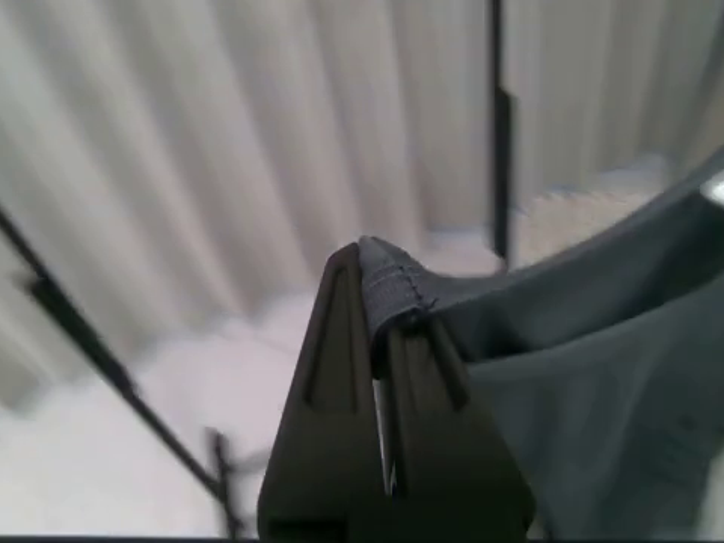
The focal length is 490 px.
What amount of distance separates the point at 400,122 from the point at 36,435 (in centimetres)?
137.6

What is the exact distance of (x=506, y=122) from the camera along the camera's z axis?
30.11 inches

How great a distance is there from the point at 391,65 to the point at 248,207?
0.546 meters

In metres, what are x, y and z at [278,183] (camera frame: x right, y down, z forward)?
(-0.232, -0.244, 1.351)

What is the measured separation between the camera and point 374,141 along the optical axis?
1387mm

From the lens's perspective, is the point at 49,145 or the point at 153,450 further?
the point at 153,450

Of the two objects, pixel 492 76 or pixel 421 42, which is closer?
pixel 492 76

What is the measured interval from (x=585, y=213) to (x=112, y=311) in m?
1.289

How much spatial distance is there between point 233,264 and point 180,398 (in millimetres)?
417

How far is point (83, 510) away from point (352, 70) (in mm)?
1296

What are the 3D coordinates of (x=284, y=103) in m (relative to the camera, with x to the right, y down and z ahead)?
(-0.200, -0.434, 1.257)

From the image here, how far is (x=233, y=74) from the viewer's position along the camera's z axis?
3.767ft

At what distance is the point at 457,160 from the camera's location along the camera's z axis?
1.523m

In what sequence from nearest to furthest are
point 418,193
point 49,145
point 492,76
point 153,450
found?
1. point 492,76
2. point 49,145
3. point 153,450
4. point 418,193

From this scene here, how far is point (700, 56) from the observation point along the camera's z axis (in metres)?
1.577

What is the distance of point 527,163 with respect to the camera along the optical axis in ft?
5.242

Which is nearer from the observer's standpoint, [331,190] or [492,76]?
[492,76]

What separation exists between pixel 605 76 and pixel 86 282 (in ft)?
5.438

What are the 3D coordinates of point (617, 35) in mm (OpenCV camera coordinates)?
(738, -685, 1475)

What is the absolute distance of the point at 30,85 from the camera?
1.008 metres

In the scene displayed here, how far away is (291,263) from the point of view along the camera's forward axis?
5.063 ft

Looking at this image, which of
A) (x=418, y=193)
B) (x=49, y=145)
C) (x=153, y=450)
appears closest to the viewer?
(x=49, y=145)

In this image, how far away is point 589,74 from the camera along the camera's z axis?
1.509 metres
